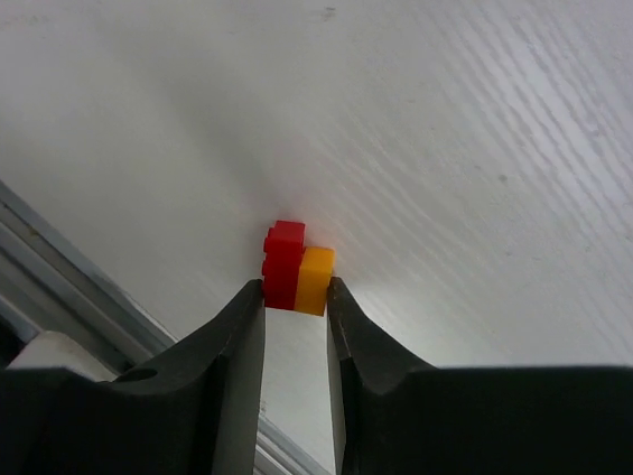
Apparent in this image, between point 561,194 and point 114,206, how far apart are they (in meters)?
0.145

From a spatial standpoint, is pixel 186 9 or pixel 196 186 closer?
pixel 186 9

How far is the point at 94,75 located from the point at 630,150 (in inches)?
6.37

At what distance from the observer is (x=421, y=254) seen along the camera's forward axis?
0.147m

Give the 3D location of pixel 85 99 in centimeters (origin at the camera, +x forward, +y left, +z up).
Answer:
(13.5, 7.2, 4.3)

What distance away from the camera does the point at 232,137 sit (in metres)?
0.136

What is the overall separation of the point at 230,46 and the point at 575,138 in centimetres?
10.5

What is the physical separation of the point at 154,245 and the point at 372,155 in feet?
0.264

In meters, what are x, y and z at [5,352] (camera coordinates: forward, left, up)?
(0.167, 0.120, -0.044)

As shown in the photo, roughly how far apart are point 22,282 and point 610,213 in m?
0.207

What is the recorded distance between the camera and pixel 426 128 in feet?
0.432

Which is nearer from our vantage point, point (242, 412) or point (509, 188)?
point (242, 412)

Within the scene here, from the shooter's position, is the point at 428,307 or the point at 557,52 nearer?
the point at 557,52

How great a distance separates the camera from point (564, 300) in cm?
15.0

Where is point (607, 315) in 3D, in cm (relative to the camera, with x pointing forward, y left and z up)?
(15.1, -10.0, -2.7)

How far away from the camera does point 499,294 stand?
5.94 inches

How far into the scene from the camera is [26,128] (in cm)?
14.0

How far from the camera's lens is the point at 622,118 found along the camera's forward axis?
127 mm

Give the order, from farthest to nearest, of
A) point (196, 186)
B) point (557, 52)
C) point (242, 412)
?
point (196, 186) > point (557, 52) > point (242, 412)

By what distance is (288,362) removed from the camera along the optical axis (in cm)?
16.8

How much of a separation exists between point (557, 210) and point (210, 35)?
118mm

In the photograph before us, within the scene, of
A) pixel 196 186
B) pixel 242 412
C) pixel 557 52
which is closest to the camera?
pixel 242 412

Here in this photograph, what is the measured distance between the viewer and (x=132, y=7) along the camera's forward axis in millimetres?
124
